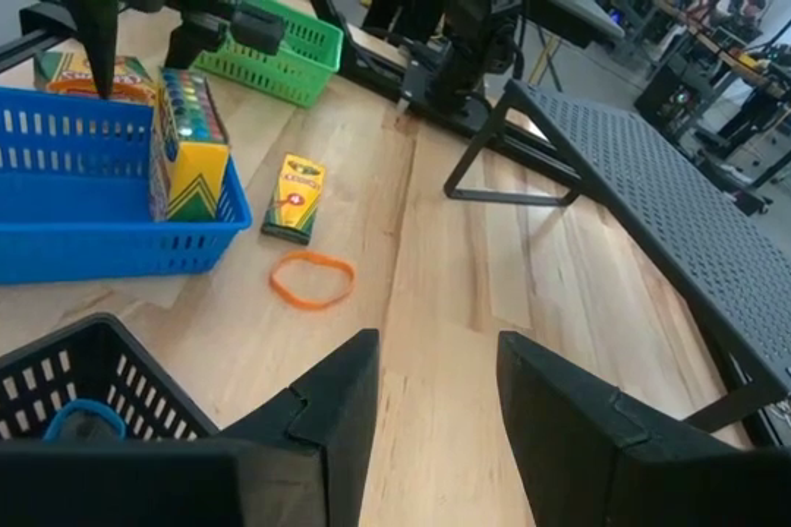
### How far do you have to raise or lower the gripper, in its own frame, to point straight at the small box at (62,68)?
up: 7.1 cm

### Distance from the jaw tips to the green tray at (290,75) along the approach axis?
~41.7 cm

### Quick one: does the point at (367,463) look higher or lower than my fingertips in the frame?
lower

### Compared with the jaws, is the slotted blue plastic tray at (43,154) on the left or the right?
left

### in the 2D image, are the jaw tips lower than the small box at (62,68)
yes

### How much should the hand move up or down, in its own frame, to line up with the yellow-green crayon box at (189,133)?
up: 3.4 cm

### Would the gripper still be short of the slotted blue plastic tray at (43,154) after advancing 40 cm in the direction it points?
no

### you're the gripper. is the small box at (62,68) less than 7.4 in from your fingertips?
no

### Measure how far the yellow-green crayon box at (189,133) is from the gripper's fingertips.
~20.5 cm

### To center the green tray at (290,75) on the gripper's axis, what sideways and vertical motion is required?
left: 12.3 cm; up: 6.8 cm

